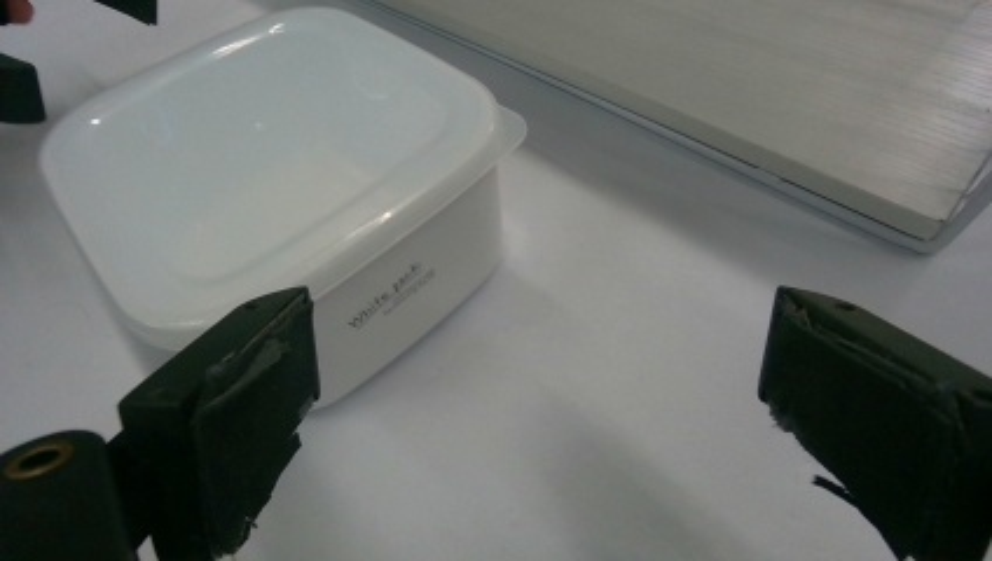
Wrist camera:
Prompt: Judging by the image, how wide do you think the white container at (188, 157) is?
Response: 10.8cm

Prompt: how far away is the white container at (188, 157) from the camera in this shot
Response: 15.4cm

